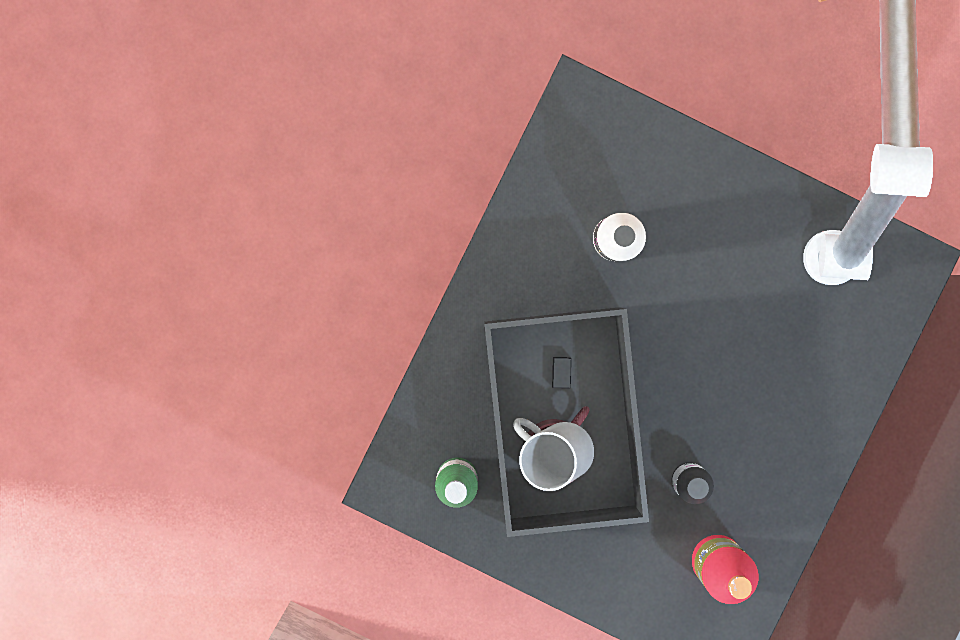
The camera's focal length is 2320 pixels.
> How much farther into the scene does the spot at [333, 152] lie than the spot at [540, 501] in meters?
About 0.6 meters.
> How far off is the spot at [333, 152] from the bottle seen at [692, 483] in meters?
Straight line: 1.1 meters.
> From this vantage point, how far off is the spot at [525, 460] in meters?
The spot at [525, 460] sits about 3.3 meters away.
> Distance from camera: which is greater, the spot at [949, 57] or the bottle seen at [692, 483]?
the spot at [949, 57]
